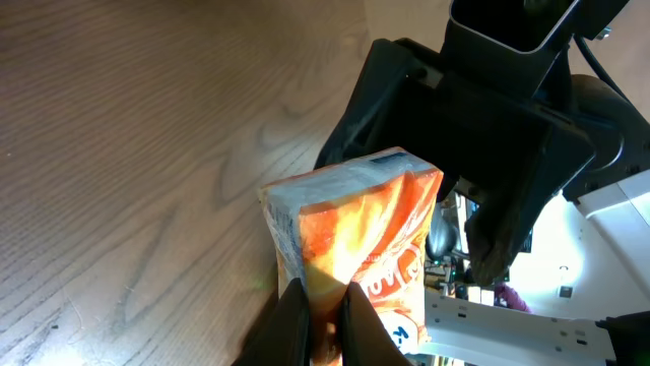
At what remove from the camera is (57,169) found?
22.3cm

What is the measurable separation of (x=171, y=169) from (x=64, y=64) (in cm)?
11.0

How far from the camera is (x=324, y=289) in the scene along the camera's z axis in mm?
80

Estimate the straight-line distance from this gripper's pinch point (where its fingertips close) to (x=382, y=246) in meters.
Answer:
0.023

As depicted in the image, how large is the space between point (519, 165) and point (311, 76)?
1.385 ft

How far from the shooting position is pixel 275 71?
0.441 m

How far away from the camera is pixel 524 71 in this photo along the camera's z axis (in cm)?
14.5

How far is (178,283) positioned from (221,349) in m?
0.106

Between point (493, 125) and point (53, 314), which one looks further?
point (53, 314)

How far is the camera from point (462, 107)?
0.155 m

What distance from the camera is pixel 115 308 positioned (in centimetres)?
25.9

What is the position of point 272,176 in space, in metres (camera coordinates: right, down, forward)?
(-0.073, -0.009, 0.439)

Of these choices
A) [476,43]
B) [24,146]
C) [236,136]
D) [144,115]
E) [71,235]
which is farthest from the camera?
[236,136]

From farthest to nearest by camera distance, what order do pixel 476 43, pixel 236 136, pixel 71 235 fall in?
pixel 236 136 → pixel 71 235 → pixel 476 43

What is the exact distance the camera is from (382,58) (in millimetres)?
143

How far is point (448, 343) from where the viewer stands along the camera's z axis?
0.332 metres

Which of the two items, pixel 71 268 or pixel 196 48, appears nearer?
pixel 71 268

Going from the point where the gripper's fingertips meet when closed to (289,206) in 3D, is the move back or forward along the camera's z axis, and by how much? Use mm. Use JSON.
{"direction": "back", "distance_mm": 17}

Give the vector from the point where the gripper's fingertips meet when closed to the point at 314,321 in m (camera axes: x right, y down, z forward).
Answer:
(-0.002, 0.000, -0.014)

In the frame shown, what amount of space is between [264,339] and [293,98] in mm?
444

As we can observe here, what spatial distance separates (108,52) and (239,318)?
0.985 feet

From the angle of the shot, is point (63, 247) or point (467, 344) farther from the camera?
point (467, 344)

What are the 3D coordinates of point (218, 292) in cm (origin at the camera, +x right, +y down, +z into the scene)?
(-11.8, 11.8, 35.7)

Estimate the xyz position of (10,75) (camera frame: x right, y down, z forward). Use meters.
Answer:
(-0.194, -0.066, 0.201)

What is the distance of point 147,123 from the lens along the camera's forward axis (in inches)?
11.03

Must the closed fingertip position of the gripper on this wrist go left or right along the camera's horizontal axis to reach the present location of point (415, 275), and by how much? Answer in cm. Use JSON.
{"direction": "right", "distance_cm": 3.0}

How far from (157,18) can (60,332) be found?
0.257 metres
